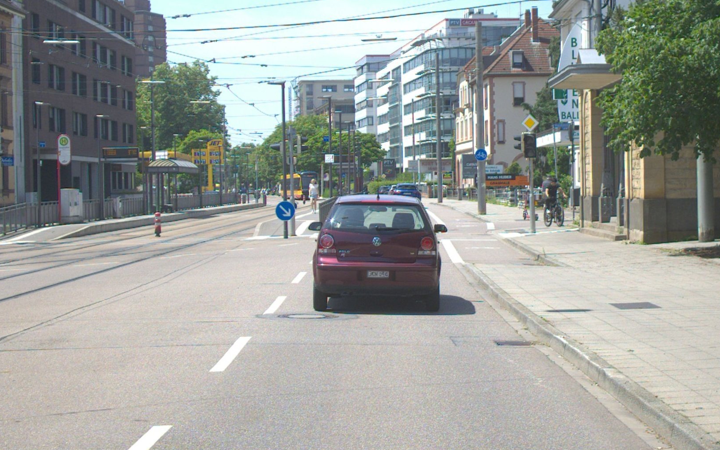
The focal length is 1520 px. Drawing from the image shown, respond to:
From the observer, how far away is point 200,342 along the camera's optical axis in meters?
15.3

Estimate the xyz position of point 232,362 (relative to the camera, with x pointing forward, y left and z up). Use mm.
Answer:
(13494, 1134, -1214)

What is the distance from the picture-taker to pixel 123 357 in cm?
1411

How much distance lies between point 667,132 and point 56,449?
24.0 meters

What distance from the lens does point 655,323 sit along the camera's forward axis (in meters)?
16.0

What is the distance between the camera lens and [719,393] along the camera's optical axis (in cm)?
1058

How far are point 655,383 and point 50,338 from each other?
24.1 ft

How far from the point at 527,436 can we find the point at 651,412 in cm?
123

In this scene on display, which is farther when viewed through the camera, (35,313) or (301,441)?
(35,313)

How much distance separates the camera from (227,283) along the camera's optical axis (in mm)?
24703

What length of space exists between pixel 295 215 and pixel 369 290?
2740 centimetres

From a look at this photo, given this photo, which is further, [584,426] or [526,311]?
[526,311]

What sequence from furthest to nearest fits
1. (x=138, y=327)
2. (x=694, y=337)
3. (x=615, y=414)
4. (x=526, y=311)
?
(x=526, y=311) > (x=138, y=327) > (x=694, y=337) > (x=615, y=414)

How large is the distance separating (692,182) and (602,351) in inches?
875

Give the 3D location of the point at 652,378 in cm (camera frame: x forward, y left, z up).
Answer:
(1164, -225, -117)

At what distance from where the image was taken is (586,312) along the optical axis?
701 inches

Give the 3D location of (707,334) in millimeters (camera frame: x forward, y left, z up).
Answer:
(14832, -3411, -1067)

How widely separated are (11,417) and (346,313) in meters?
8.57

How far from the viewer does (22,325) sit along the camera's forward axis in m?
17.8

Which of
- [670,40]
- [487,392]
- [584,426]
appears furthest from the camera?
[670,40]

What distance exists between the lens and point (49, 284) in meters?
25.8

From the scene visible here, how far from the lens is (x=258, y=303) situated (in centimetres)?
2046

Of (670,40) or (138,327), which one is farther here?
(670,40)
